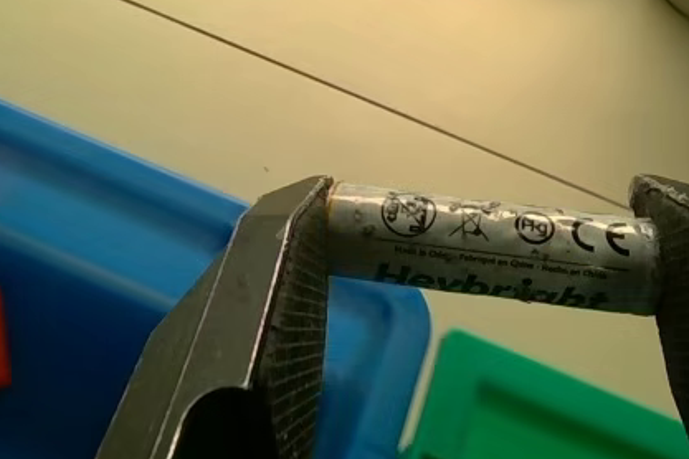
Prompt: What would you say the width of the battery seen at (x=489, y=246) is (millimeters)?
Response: 13 millimeters

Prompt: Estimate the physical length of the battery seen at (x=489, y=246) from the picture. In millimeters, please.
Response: 45 millimeters

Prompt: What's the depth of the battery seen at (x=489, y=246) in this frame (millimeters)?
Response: 90 millimeters

